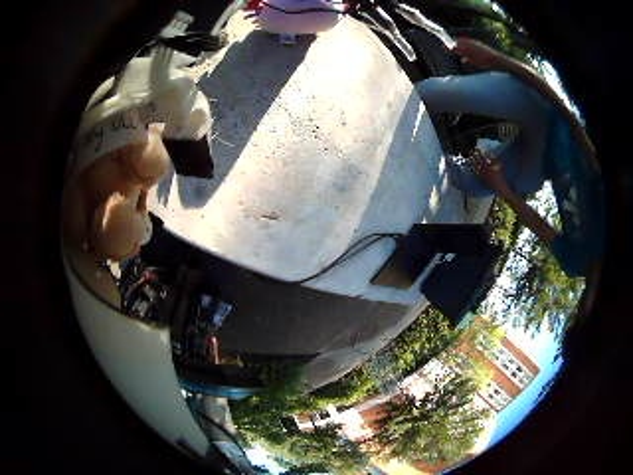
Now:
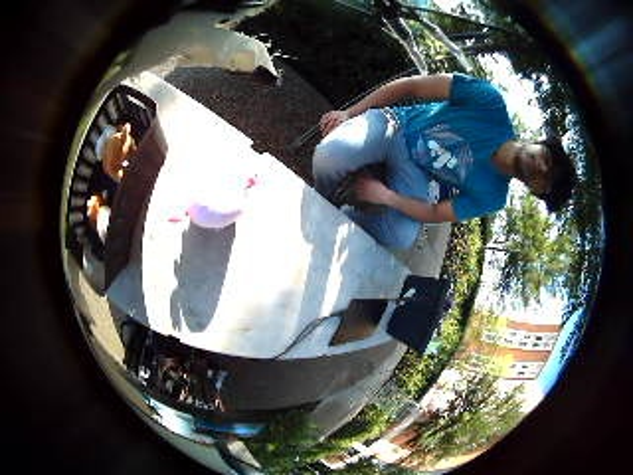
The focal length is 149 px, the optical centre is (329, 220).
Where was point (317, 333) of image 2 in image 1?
[364, 257]
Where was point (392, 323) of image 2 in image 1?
[426, 285]
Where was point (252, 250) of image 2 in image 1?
[324, 84]
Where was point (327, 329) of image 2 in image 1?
[377, 256]
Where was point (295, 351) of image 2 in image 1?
[331, 277]
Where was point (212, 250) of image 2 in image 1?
[268, 65]
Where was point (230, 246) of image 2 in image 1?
[296, 68]
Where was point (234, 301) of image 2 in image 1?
[272, 154]
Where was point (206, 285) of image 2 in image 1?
[236, 114]
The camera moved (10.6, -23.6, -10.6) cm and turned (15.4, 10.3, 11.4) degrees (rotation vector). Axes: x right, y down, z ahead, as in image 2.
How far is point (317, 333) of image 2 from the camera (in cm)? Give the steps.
Match in image 1: (364, 257)
Lens distortion: too large to triangulate
Estimated depth ≈ 49.0 cm
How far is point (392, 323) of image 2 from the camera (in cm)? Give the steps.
Match in image 1: (426, 285)
Lens distortion: too large to triangulate
Estimated depth ≈ 81.0 cm
